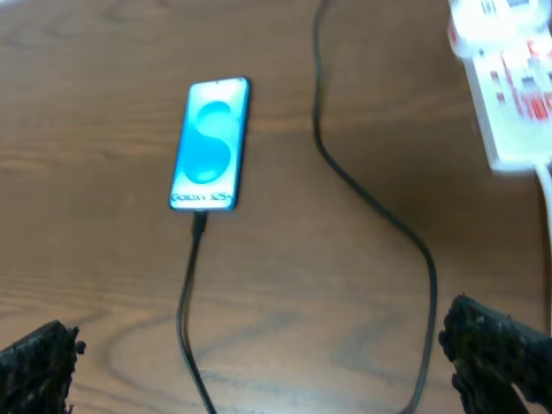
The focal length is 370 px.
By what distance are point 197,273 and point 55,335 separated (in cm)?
27.7

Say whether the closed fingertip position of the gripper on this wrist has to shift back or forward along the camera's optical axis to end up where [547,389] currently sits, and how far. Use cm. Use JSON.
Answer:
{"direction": "back", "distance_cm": 3.0}

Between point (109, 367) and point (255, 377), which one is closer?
point (255, 377)

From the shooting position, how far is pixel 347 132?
1.217 feet

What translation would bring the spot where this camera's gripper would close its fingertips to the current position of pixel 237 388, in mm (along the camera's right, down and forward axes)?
(-25, 121, 224)

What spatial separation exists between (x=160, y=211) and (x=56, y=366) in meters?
0.32

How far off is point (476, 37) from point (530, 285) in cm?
20.3

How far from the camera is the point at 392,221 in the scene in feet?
1.10

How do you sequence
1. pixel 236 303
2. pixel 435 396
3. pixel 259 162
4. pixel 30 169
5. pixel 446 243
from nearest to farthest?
pixel 435 396, pixel 446 243, pixel 236 303, pixel 259 162, pixel 30 169

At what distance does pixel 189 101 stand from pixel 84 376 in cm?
30.8

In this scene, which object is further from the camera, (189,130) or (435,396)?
(189,130)

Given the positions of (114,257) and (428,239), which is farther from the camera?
(114,257)

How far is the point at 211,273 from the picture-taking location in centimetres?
35.7

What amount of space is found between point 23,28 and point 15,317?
1.494ft

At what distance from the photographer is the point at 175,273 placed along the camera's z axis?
36.5 centimetres

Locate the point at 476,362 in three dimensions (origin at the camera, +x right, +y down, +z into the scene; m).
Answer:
(0.041, 0.032, 0.080)

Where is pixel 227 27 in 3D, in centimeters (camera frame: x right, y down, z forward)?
(-6.0, -22.1, 45.2)

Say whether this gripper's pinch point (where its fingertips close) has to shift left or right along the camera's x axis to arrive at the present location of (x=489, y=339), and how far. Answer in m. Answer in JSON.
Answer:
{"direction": "right", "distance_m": 0.051}

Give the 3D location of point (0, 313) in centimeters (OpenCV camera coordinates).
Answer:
(-31.5, 12.2, 39.9)

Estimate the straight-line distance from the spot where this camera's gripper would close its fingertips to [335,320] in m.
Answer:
0.24

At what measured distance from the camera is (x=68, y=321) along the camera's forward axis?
376mm

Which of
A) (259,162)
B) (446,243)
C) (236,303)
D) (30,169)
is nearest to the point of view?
(446,243)

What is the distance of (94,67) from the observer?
48.7 cm

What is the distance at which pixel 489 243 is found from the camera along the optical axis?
1.018 feet

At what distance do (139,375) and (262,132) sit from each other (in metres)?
0.27

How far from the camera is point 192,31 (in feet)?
1.52

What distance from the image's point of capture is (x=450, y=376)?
85 mm
